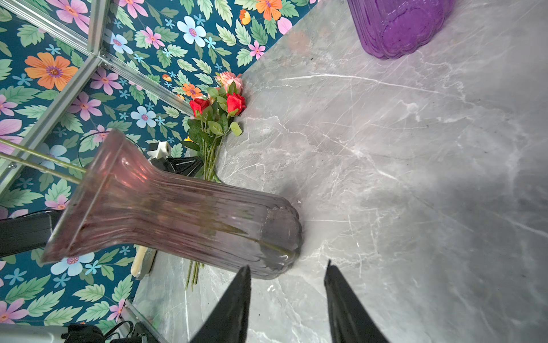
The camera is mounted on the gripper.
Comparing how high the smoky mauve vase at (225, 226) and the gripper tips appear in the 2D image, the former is higher.
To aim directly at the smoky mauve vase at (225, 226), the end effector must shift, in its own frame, down.
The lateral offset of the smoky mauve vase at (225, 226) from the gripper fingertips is 2.3 inches to the left.
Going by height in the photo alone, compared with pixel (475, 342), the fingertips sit higher.
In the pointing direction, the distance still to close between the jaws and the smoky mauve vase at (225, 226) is 3.3 inches.
